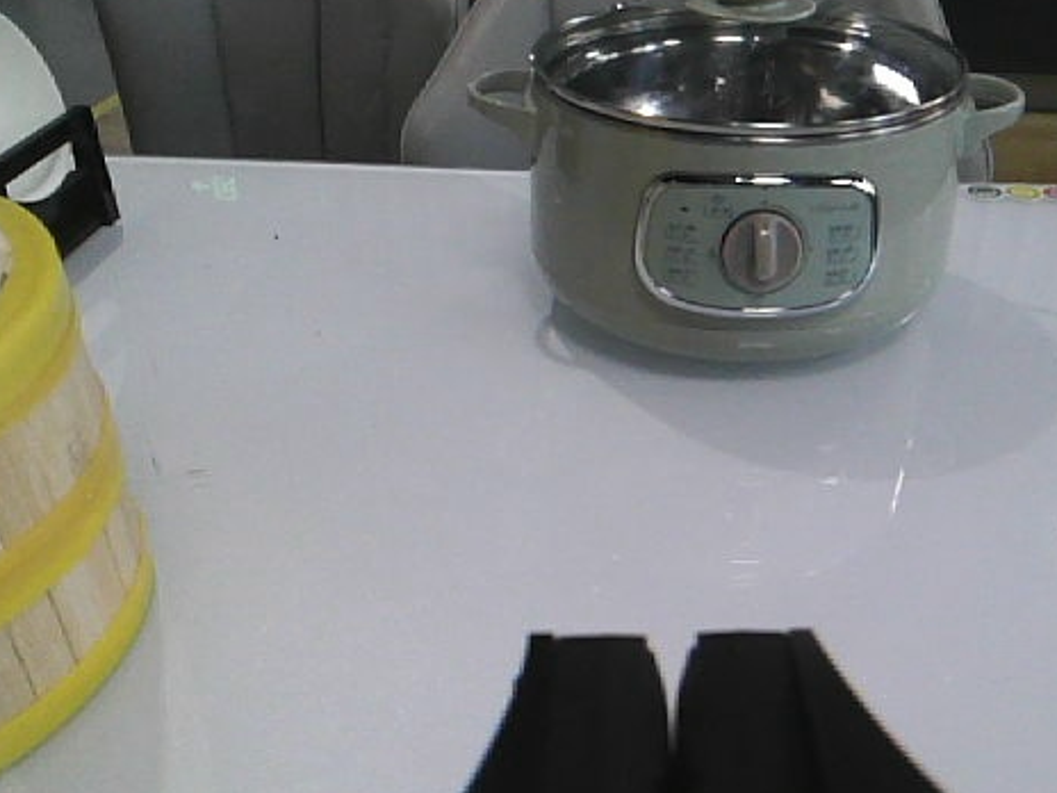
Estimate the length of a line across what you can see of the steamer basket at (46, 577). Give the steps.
Real span: about 18.0 cm
Edges: (45, 233), (45, 739)
Apparent span = 739 - 233 = 506 px
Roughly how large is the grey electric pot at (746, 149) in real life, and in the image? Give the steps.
Real span: about 25.7 cm
Edges: (533, 49), (938, 277)
Apparent span = sqrt((938 - 533)^2 + (277 - 49)^2) = 465 px
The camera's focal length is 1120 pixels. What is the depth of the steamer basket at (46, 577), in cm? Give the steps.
Depth = focal length * real span / apparent span = 1120 * 18.0 / 506 = 39.8 cm
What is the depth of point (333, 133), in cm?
146.0
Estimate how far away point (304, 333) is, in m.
0.65
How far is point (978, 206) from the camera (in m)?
0.82
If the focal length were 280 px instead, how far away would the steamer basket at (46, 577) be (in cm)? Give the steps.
Depth = focal length * real span / apparent span = 280 * 18.0 / 506 = 10.0 cm
